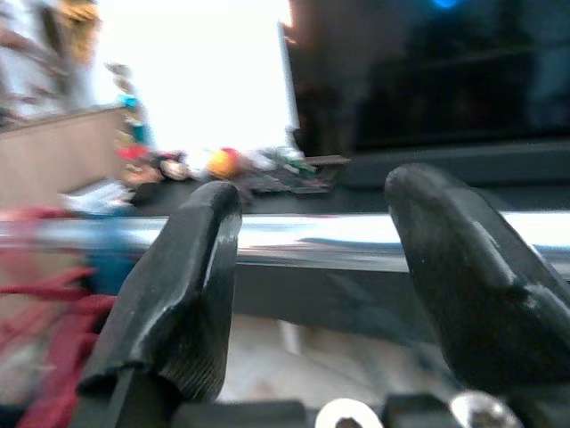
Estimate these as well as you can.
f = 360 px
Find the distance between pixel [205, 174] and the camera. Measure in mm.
1321 millimeters.
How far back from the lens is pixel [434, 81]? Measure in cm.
86.5 centimeters.
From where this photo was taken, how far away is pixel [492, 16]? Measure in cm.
80.5 centimeters.
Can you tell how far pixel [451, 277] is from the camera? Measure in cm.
7.0 centimeters.
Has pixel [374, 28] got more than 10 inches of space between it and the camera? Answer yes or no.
Yes.
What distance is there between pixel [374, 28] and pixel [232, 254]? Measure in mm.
914 millimeters.
